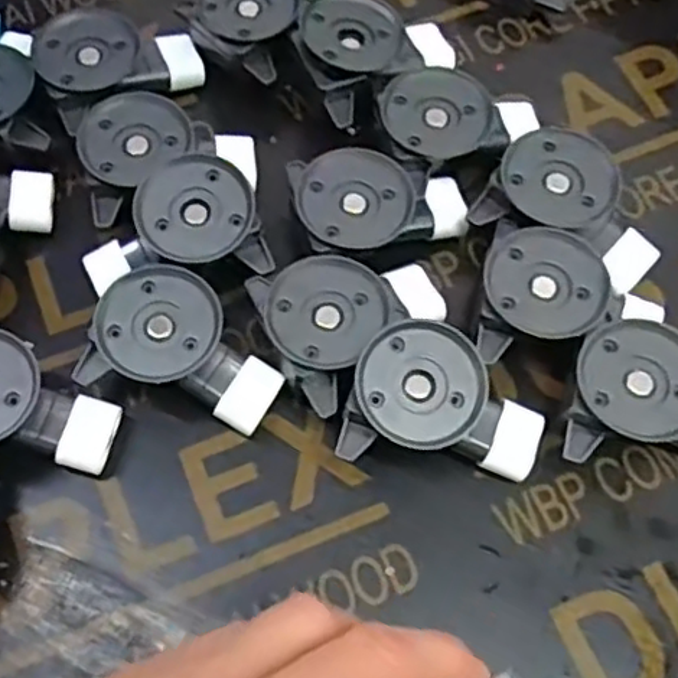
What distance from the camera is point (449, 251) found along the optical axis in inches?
12.87

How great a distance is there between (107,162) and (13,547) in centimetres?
14.5

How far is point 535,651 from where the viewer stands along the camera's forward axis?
259 millimetres

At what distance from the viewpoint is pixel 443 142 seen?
320mm

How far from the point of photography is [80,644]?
25.2 cm

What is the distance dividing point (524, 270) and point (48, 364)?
0.176 meters

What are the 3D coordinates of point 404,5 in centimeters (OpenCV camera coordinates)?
(2.9, -15.2, 38.4)

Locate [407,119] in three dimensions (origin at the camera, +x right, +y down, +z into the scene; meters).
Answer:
(0.026, -0.083, 0.319)

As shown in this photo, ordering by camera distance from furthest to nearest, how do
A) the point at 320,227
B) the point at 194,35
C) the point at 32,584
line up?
1. the point at 194,35
2. the point at 320,227
3. the point at 32,584

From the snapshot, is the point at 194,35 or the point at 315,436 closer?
the point at 315,436

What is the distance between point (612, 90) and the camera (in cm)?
36.5

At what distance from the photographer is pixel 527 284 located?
0.947 feet

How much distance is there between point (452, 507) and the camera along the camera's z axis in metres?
0.279

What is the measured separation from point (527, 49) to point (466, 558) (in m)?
0.231

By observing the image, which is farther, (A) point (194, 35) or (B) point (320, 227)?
(A) point (194, 35)

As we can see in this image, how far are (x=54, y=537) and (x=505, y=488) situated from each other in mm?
157

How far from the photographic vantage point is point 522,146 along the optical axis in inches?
12.29

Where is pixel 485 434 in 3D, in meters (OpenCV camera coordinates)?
(0.050, 0.033, 0.277)

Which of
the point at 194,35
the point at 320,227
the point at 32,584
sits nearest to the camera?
the point at 32,584

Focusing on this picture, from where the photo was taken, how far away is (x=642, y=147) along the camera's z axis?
1.151 feet

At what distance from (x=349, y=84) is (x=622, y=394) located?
16.1cm

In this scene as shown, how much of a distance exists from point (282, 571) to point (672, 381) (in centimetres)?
14.4

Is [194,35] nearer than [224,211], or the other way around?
[224,211]
